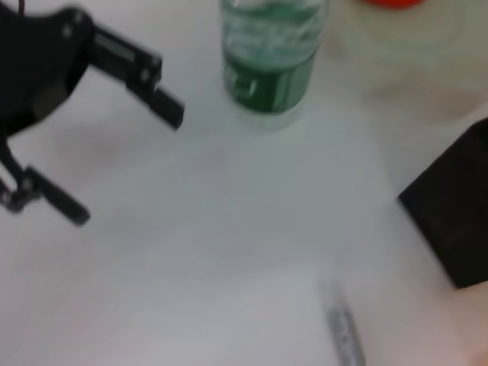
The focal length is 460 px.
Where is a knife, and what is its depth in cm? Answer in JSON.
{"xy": [345, 336], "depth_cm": 28.2}
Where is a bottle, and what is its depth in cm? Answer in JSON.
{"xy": [274, 61], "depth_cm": 25.5}
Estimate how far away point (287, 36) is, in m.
0.241
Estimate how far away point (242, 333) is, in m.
0.287
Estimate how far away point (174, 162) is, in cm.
32.9
